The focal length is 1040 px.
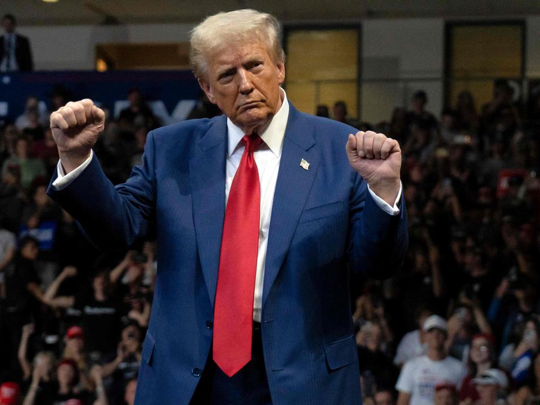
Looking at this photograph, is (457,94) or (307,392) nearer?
(307,392)

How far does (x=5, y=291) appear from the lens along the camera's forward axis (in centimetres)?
1005

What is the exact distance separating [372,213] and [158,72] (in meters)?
11.6

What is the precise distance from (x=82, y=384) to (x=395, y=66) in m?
8.76

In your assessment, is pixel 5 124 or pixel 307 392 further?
pixel 5 124

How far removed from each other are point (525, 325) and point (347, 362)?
6.44 meters

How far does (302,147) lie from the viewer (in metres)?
2.62

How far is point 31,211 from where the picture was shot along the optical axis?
1062cm

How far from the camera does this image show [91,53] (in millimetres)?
16777

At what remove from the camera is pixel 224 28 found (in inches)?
101

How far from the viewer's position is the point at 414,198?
10.7 meters

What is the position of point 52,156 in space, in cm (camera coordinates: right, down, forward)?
(-256, -54, 1216)

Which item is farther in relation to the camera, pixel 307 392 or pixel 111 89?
pixel 111 89

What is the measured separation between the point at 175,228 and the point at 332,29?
1422 centimetres

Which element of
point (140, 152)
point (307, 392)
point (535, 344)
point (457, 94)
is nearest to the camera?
point (307, 392)

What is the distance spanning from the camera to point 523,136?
12.0m

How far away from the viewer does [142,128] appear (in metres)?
12.2

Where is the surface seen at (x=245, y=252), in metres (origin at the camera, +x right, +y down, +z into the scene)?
(-0.06, 0.12, 2.47)

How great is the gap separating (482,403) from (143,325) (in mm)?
3005

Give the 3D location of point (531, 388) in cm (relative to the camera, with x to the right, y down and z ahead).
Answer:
(206, 146, 824)

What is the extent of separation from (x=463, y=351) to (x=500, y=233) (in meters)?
1.72

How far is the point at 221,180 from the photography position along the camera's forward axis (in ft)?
8.50

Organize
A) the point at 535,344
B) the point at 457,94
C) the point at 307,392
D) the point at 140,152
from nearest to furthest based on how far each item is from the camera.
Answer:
the point at 307,392, the point at 535,344, the point at 140,152, the point at 457,94
